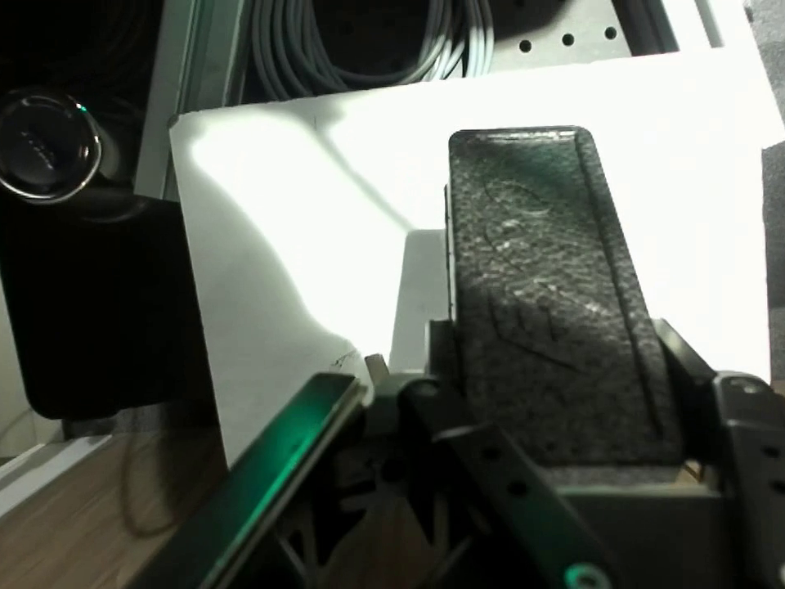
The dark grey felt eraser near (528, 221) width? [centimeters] My estimate is 4.9 cm.
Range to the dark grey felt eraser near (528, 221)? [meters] The dark grey felt eraser near (528, 221) sits about 0.166 m away.
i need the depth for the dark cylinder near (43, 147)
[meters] About 0.285 m from the camera.
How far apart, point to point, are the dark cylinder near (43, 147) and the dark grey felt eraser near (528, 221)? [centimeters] It's about 24.9 cm.
